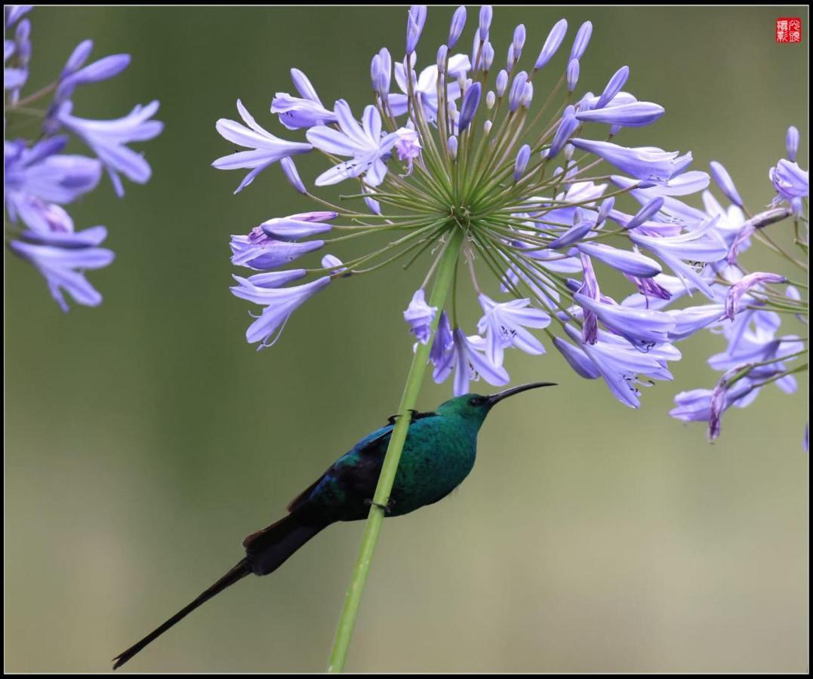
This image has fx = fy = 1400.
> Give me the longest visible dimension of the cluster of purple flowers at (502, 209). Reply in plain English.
It measures roughly 22.8 centimeters.
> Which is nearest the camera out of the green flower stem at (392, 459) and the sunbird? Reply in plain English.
It's the green flower stem.
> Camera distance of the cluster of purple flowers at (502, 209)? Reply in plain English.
It's roughly 55.3 centimeters from the lens.
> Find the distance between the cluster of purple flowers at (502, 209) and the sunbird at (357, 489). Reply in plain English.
The distance is about 13.1 centimeters.
